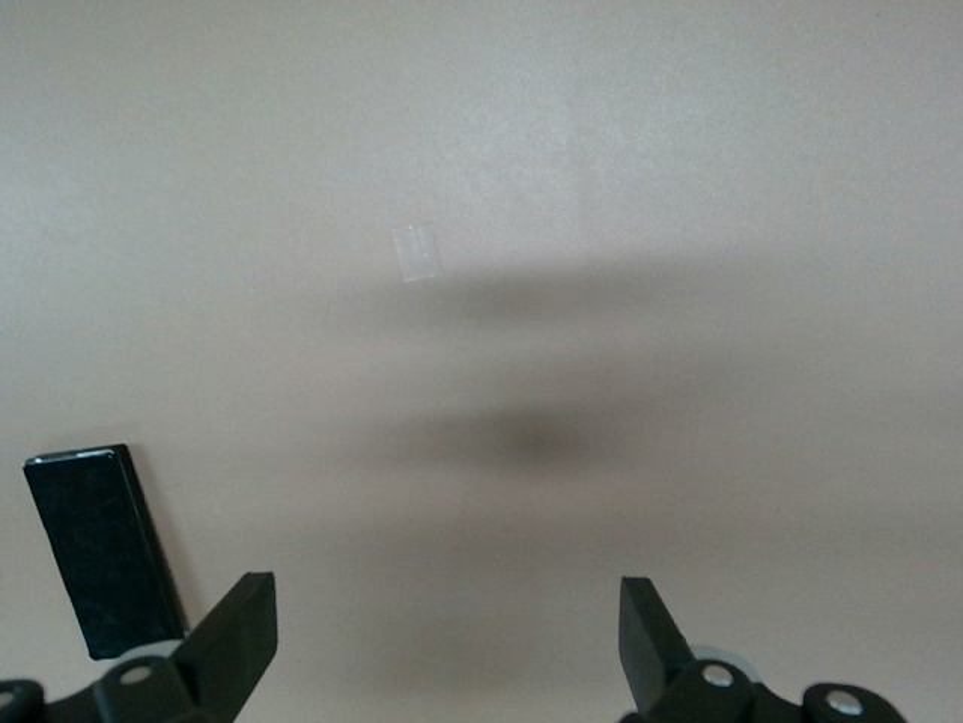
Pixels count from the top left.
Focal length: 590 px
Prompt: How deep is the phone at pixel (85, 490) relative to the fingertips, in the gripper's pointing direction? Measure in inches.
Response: 8.6

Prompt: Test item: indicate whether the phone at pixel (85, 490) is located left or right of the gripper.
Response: left

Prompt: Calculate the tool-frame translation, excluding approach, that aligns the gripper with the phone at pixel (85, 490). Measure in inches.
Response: left 10.1; down 1.5

